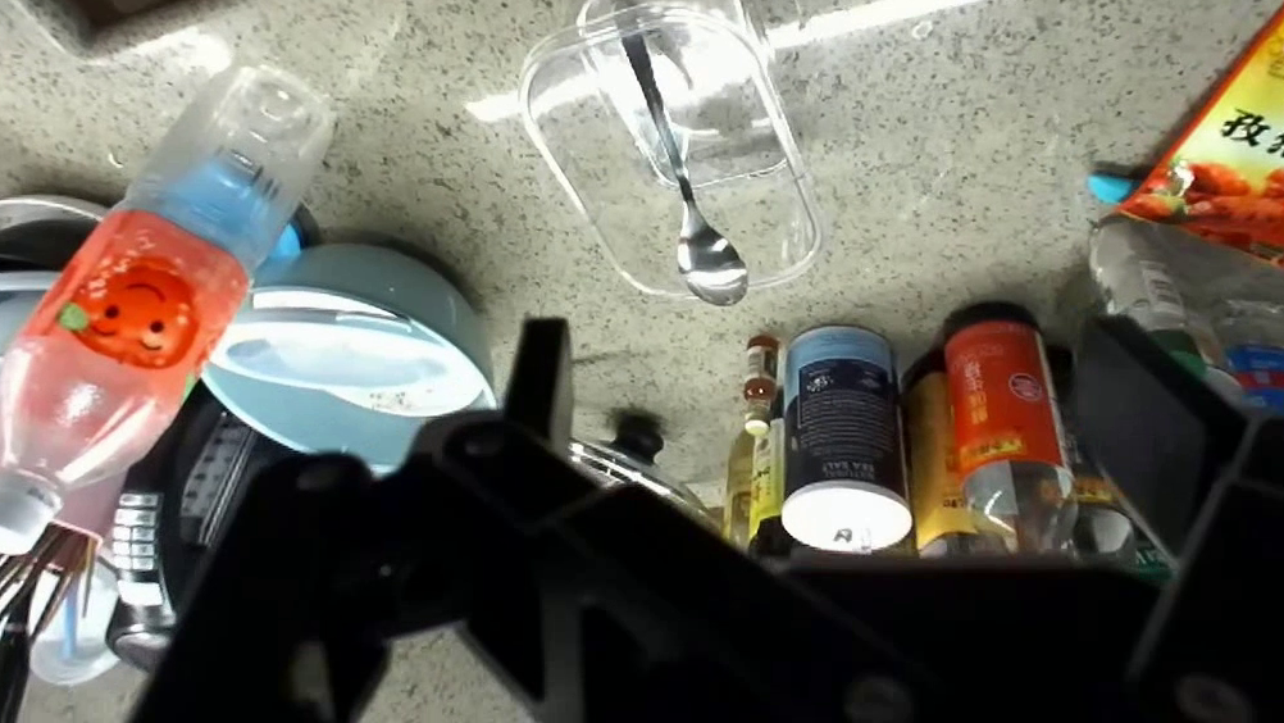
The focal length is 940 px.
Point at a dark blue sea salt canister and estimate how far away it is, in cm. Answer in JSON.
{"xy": [847, 430], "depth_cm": 64.0}
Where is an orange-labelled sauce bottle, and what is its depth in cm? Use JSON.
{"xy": [1002, 390], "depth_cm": 61.0}
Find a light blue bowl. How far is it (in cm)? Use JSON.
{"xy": [391, 287], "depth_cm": 61.7}
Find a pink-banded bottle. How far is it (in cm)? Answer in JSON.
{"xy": [136, 300], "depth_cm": 45.3}
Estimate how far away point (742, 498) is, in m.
0.75
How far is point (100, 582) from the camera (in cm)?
74.5
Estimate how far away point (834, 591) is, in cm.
9.1
